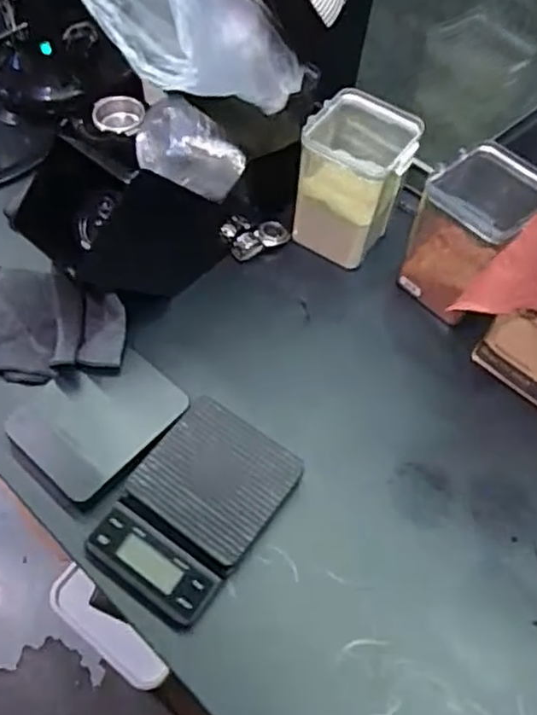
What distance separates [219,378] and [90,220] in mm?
231

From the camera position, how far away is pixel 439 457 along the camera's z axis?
69.4 centimetres

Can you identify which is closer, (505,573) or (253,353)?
(505,573)

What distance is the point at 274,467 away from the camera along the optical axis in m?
0.643

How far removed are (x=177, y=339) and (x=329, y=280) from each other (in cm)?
20.2

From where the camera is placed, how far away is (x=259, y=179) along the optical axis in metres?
0.811

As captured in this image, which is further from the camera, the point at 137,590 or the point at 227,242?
the point at 227,242

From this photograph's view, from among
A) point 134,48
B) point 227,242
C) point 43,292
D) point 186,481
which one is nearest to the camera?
point 134,48

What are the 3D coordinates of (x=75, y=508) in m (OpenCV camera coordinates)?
(-0.192, 0.150, 0.637)

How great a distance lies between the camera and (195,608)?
581mm

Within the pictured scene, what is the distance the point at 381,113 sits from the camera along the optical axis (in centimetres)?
75.3

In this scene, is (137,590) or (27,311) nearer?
(137,590)

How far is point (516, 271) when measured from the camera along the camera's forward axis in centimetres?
58.8

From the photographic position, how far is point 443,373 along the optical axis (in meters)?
0.753

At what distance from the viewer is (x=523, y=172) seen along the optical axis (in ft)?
2.366

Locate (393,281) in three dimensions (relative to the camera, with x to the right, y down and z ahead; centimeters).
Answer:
(14.9, -9.3, 81.4)

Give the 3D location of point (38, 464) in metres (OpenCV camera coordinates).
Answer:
(-0.231, 0.107, 0.642)

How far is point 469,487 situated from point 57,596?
2.944 feet

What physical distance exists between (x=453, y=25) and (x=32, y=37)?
549 mm

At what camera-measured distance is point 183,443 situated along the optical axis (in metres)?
0.656

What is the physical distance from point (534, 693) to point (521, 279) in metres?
0.357

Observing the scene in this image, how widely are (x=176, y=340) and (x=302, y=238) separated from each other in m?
0.206

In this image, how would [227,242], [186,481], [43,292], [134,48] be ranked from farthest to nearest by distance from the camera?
[227,242] > [43,292] > [186,481] > [134,48]
